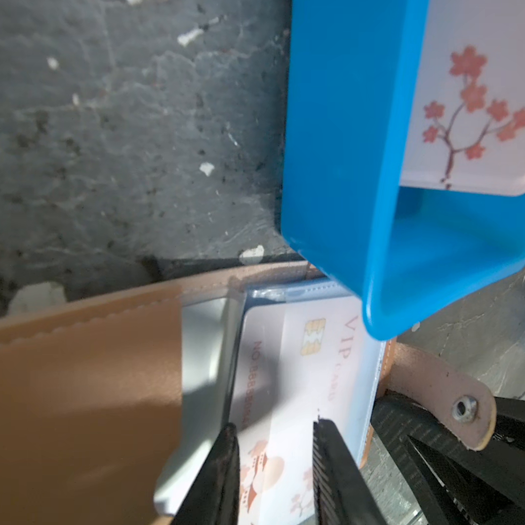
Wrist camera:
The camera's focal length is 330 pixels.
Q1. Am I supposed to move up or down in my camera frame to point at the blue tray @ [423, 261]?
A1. up

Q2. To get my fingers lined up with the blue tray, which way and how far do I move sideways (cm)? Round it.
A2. 4 cm right

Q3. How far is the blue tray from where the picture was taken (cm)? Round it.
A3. approximately 10 cm

